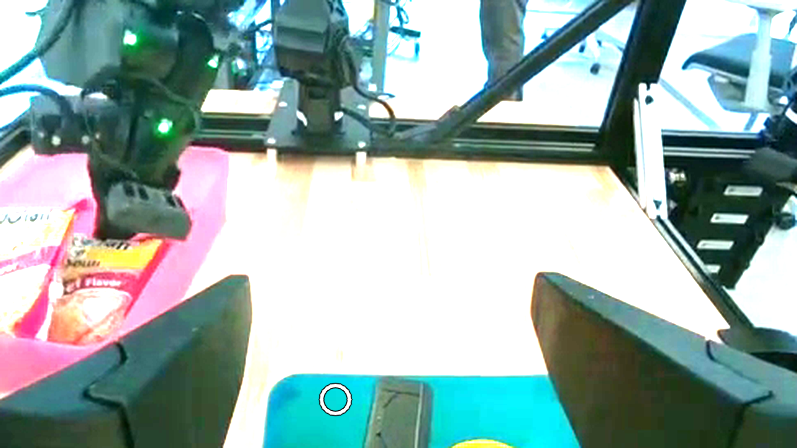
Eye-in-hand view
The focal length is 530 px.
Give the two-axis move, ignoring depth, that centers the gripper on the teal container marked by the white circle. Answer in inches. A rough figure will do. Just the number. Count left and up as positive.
+1, -6
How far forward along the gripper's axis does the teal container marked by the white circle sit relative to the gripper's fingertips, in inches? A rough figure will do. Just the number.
6
